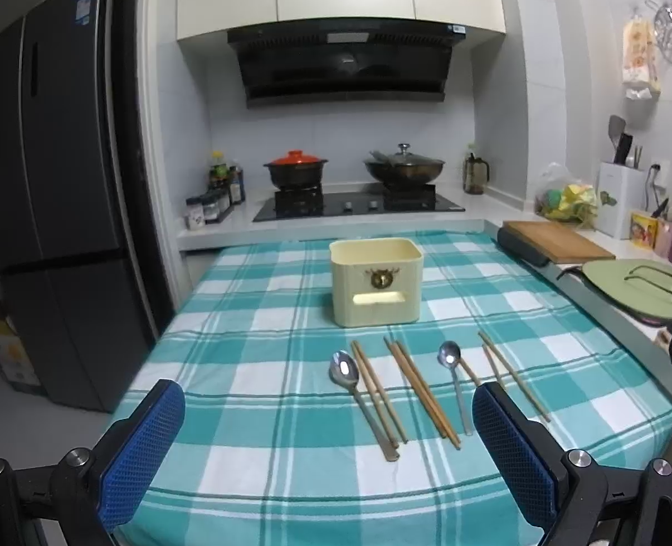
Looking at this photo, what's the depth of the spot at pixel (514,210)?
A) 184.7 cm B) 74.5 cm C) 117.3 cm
C) 117.3 cm
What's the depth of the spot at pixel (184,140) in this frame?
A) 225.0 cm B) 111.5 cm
B) 111.5 cm
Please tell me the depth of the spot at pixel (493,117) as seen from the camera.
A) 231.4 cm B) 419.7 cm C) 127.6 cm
C) 127.6 cm
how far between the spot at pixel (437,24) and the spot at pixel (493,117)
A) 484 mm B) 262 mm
A) 484 mm
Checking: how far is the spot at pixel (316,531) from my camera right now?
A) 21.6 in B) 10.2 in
B) 10.2 in
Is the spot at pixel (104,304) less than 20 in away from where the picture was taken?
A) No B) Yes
A) No
